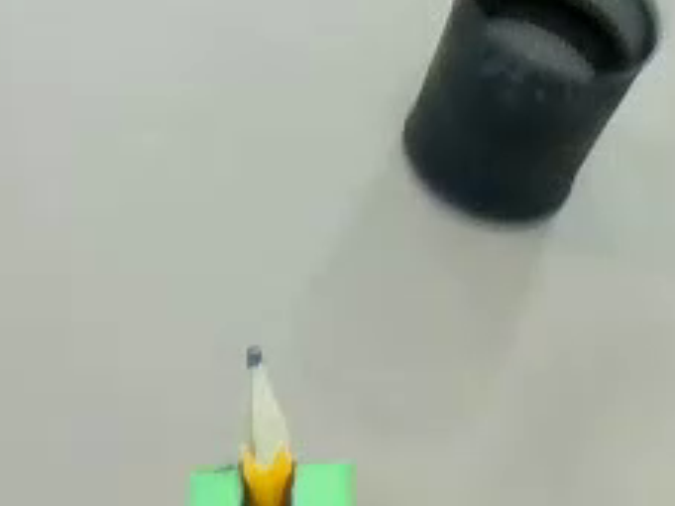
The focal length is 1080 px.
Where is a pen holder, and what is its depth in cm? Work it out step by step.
Position in the image: (563, 10)
Edges: (440, 43), (612, 111)
Apparent span = √((612 - 440)² + (111 - 43)²) = 185 px
Real span ≈ 7.3 cm
Distance from the camera = focal length × real span / apparent span = 1080 × 7.3 / 185 = 42.6 cm
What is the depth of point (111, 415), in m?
0.40
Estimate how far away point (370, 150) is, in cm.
48.1
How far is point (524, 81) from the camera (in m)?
0.39
